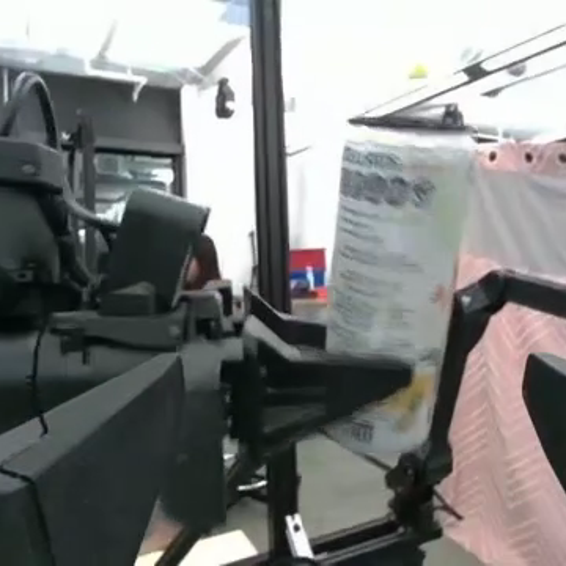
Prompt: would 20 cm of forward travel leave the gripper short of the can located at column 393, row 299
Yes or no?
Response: No

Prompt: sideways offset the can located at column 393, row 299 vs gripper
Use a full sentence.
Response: To be in line with the can located at column 393, row 299, the fingertips should slide 2.8 cm right.

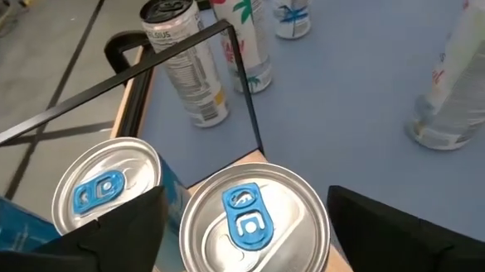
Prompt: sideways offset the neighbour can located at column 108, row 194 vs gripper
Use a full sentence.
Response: To be in line with the neighbour can located at column 108, row 194, the fingertips should slide 6.2 cm left.

